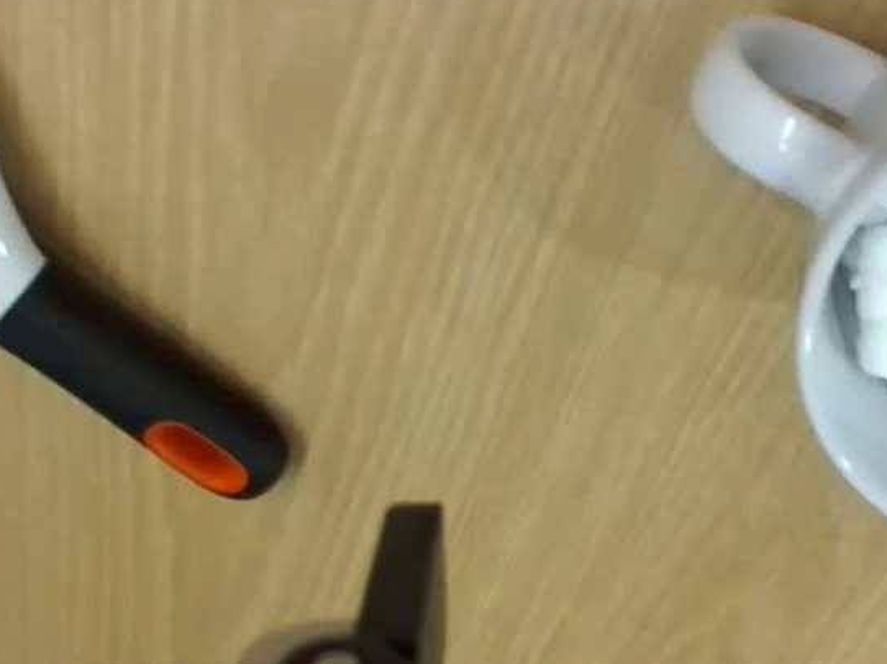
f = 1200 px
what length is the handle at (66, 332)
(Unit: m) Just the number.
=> 0.099
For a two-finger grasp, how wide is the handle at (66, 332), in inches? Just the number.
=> 1.2
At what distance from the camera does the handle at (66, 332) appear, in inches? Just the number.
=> 14.8
